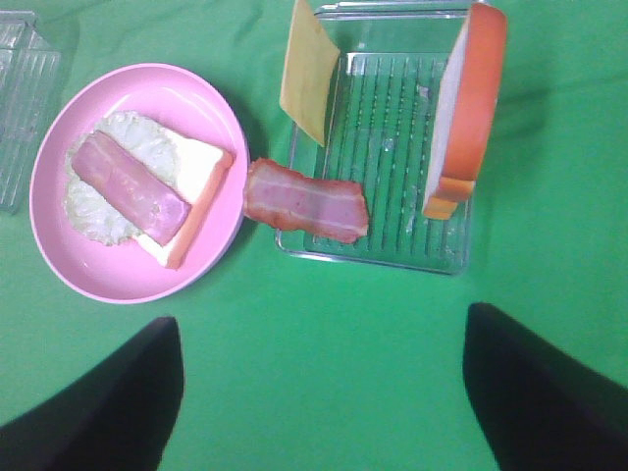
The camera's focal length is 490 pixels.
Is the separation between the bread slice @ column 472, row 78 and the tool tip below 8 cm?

no

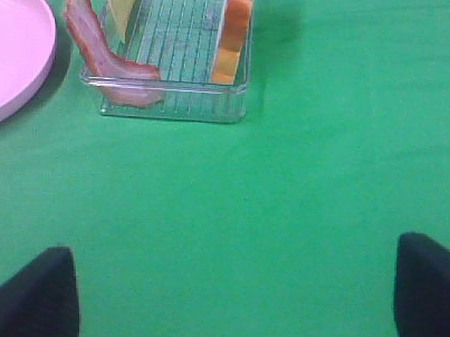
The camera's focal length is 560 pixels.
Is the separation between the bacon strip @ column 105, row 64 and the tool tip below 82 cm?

yes

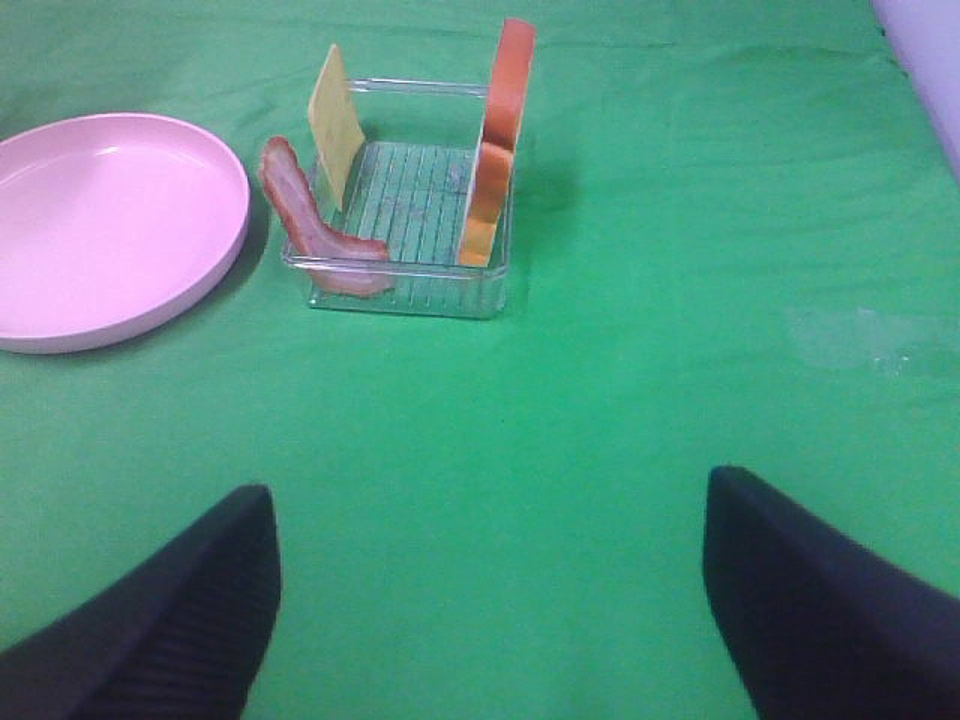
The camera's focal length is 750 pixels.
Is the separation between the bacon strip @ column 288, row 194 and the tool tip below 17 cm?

no

